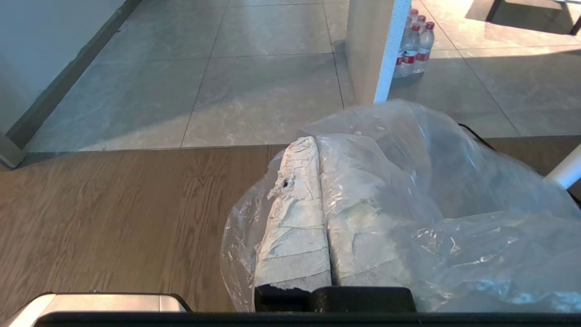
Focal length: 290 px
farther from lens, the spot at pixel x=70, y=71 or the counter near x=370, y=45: the spot at pixel x=70, y=71
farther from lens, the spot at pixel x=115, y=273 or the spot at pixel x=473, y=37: the spot at pixel x=473, y=37
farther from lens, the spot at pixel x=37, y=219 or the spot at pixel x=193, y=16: the spot at pixel x=193, y=16
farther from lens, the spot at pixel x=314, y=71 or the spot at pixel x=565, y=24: the spot at pixel x=565, y=24
